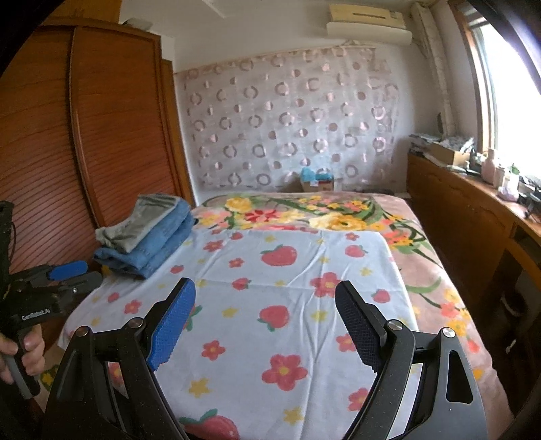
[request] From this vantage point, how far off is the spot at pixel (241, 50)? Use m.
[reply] Approximately 1.60 m.
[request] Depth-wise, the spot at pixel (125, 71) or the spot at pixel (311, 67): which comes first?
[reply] The spot at pixel (125, 71).
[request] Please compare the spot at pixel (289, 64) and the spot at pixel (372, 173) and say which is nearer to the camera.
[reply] The spot at pixel (289, 64).
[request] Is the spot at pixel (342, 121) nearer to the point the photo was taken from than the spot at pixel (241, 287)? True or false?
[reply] False.
